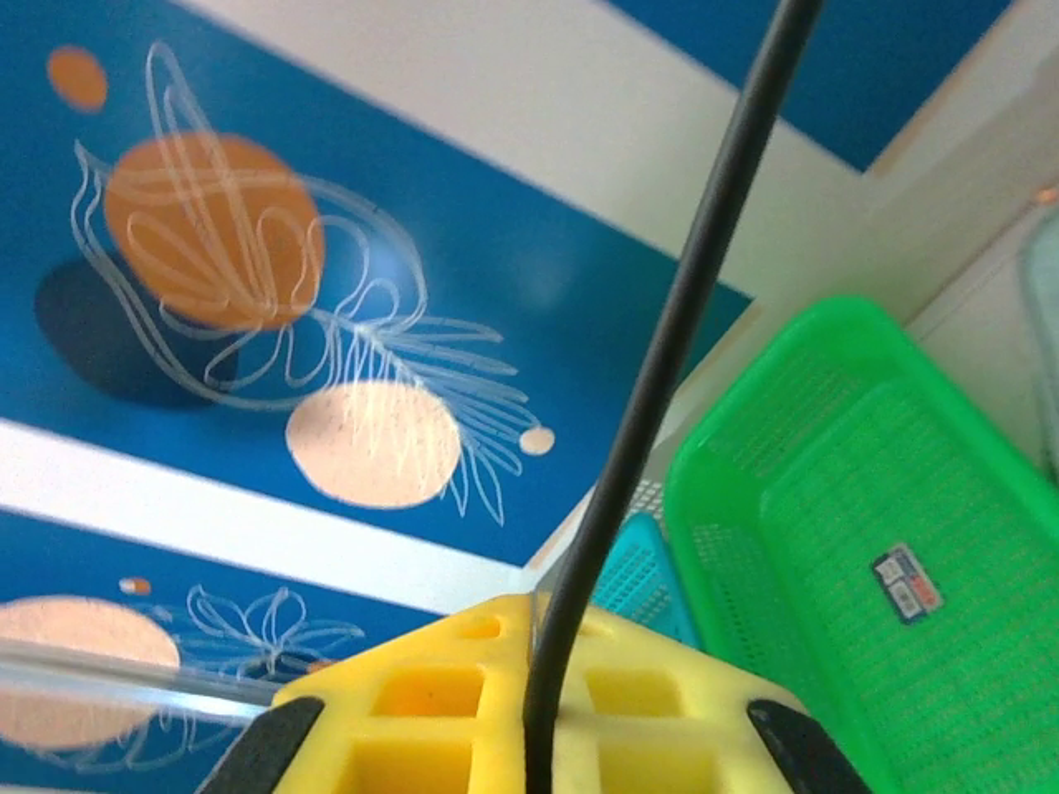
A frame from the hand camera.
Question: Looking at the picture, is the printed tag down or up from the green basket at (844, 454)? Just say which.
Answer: Down.

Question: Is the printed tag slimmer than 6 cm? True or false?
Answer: True.

